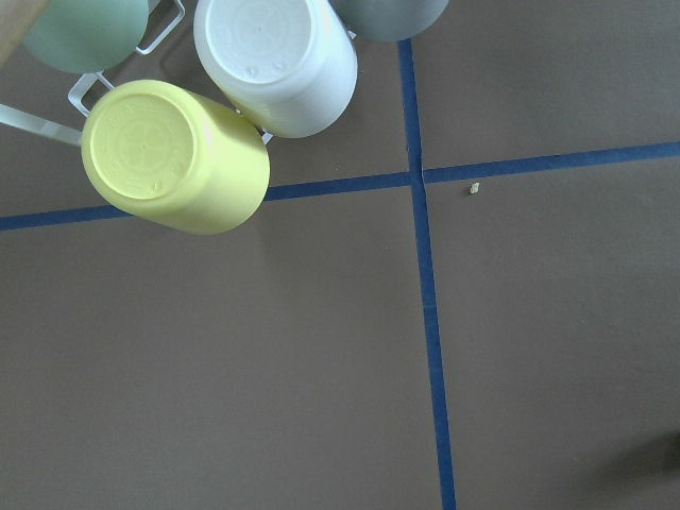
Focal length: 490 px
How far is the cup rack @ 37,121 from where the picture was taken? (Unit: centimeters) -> 25.3 centimeters
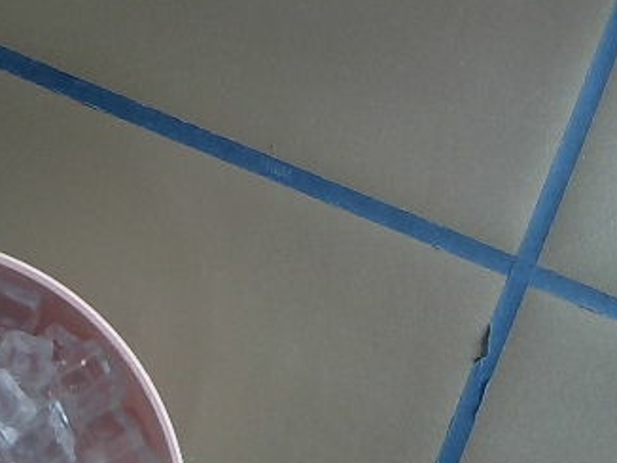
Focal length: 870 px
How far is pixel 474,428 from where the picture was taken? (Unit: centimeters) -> 42.1 centimeters
